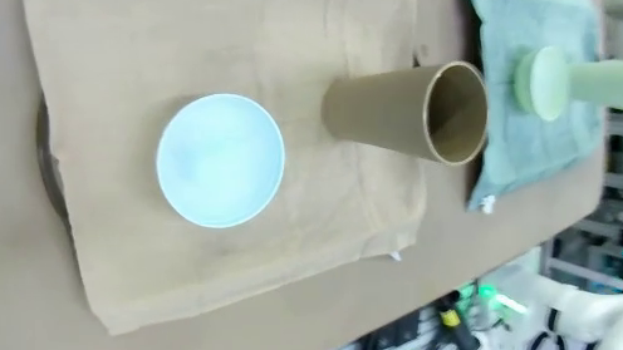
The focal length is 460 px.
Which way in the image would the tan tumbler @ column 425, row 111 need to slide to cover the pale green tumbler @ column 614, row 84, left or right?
Right.
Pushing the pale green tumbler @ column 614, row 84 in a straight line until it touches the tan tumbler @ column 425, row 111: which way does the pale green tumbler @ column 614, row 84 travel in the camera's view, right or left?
Left.
